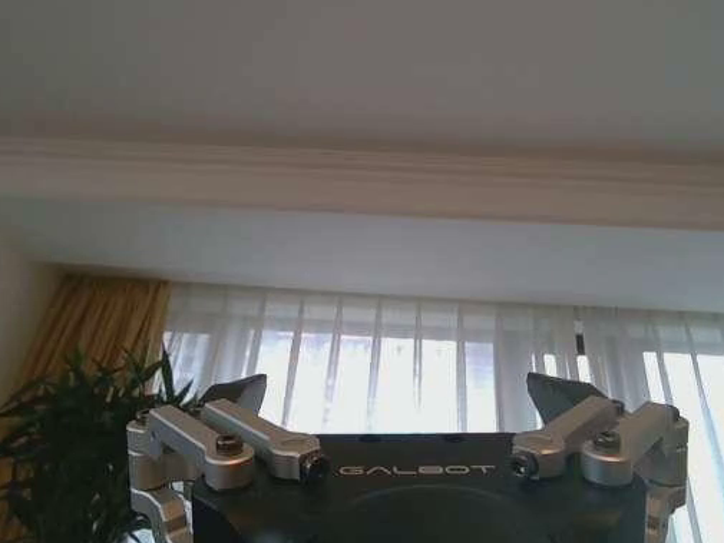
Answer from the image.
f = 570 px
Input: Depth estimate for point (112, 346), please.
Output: 2.49 metres
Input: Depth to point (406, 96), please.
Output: 1.73 metres
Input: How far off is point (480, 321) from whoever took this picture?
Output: 2.67 metres
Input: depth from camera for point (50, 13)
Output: 1.53 metres
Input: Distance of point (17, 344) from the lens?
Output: 2.40 metres
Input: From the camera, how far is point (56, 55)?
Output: 1.67 metres
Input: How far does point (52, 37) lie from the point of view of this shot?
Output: 1.61 metres
